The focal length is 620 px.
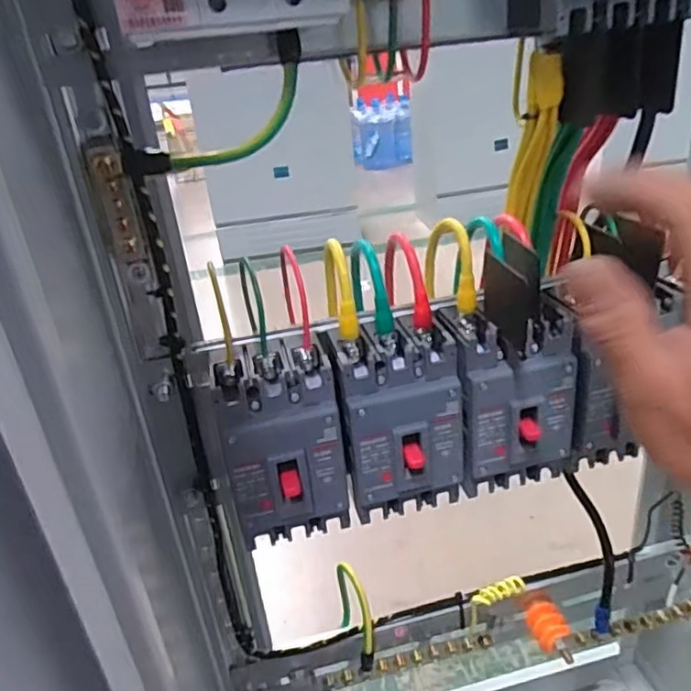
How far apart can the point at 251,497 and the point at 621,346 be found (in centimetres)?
24.5

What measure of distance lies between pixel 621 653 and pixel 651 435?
895 mm

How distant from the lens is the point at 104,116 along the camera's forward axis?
34.6 centimetres

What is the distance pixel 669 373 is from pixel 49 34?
13.49 inches

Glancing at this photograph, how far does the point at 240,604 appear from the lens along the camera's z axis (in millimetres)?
525

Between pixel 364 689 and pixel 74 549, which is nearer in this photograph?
pixel 74 549

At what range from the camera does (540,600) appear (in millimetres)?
610

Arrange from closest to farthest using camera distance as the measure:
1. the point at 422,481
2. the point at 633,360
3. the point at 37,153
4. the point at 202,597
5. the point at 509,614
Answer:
the point at 633,360 < the point at 37,153 < the point at 422,481 < the point at 202,597 < the point at 509,614

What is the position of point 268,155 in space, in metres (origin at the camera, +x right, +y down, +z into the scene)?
(-0.357, -0.877, 2.844)

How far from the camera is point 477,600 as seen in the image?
530 mm

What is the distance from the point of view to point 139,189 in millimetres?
364

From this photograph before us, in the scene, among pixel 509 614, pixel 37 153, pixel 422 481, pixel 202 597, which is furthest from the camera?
pixel 509 614

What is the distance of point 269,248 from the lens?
2.87 metres

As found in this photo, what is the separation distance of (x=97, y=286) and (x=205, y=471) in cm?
15.7

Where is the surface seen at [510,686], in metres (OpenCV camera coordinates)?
(0.247, 0.512, 0.925)

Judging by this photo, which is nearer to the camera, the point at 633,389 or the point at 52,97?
the point at 633,389

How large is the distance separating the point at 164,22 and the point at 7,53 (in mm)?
90

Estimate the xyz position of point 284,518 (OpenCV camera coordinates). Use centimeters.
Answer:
(-4.0, 11.4, 40.5)

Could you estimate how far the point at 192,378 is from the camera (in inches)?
17.10

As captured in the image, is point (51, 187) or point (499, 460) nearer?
point (51, 187)

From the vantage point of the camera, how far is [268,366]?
40.2 cm

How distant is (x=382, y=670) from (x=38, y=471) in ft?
1.64

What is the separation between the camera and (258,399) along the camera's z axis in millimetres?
384
